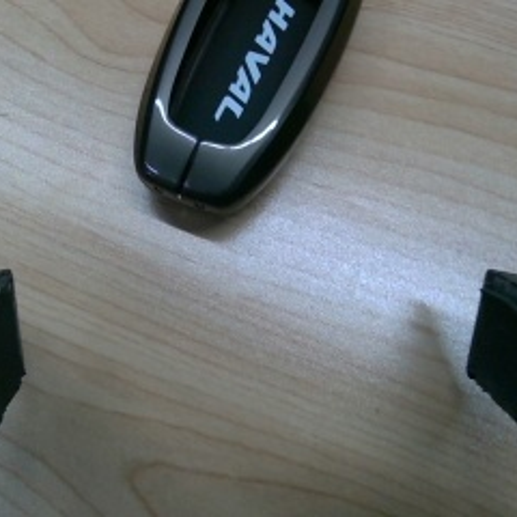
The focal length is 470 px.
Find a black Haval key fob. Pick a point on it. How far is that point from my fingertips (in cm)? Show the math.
Where the fingertips would meet: at (238, 285), depth ≈ 11.2 cm
Black Haval key fob: at (250, 50), depth ≈ 11.6 cm
Ahead = object depth − fingertip depth = 11.6 − 11.2 = 0.4 cm
Right of the fingertips ≈ 0.3 cm
Down from the fingertips ≈ -5.8 cm
Straight-line distance = √(ahead² + right² + down²) = √(0.4² + 0.3² + (-5.8)²) = 5.8 cm
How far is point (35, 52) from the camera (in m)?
0.13
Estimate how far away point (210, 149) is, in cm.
10.3
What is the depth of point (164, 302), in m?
0.11
